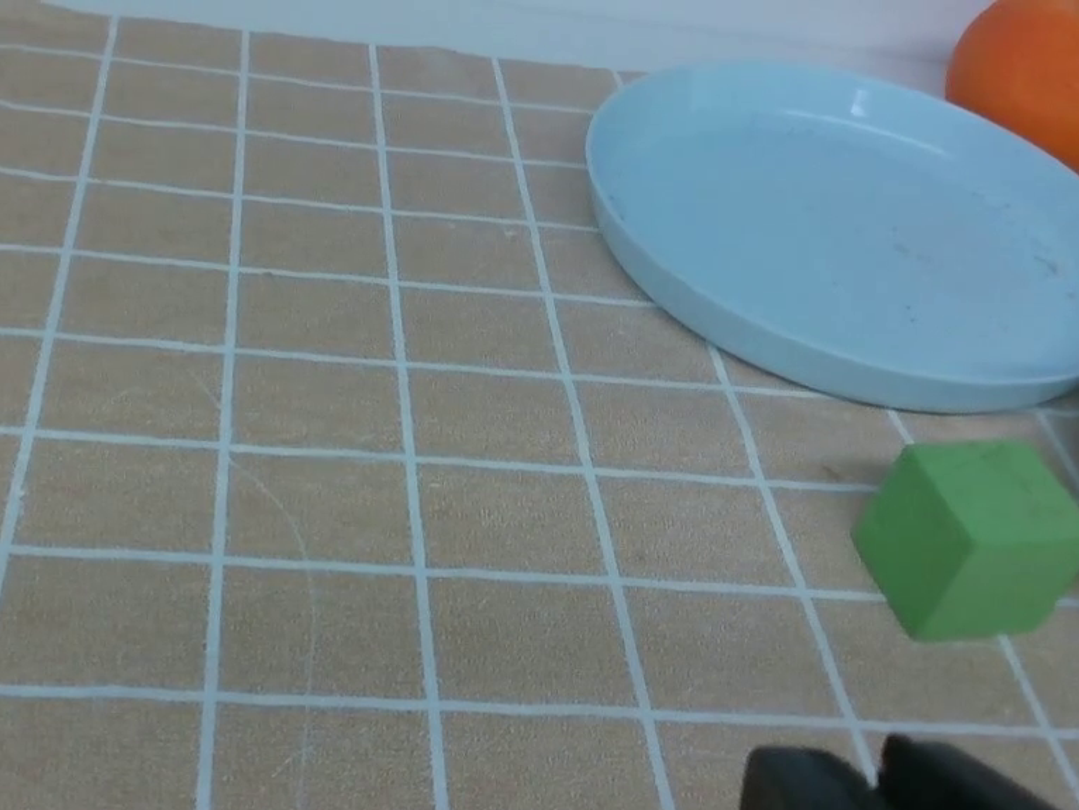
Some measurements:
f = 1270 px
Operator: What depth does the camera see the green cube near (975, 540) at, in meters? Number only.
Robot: 0.285
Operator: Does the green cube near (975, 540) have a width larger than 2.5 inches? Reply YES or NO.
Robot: NO
